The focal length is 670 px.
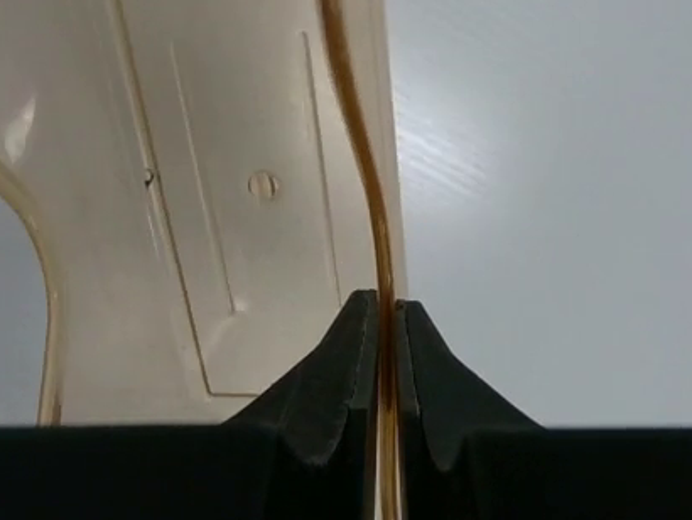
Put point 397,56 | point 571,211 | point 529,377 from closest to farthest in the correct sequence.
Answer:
point 397,56 < point 571,211 < point 529,377

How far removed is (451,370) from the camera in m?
0.099

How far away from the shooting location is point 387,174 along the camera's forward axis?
0.981 feet

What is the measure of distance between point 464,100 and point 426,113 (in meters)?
0.019

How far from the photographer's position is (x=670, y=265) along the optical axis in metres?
0.346

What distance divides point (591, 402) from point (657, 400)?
0.142 feet

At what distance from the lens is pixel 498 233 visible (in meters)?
0.322

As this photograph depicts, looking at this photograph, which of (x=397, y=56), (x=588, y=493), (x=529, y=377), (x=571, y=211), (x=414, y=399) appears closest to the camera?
(x=588, y=493)

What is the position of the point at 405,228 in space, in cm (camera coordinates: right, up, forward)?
(2.9, 1.5, 31.3)

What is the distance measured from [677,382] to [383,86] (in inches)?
9.67

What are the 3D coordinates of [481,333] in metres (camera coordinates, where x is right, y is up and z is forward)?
(0.070, -0.037, 0.340)

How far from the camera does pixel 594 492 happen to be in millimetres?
32

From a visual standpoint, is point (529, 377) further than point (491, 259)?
Yes

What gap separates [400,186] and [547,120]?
77mm

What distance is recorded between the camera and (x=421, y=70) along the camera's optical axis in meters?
0.287

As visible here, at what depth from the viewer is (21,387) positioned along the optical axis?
310 mm

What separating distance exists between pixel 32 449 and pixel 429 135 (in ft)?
0.907

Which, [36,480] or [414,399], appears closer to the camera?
[36,480]

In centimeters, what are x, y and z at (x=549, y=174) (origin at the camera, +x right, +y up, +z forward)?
(9.9, 4.2, 31.5)

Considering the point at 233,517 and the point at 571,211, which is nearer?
the point at 233,517

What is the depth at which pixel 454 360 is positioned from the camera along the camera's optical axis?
10.4 cm

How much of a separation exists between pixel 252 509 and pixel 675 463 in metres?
0.021

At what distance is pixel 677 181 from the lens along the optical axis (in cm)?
32.8
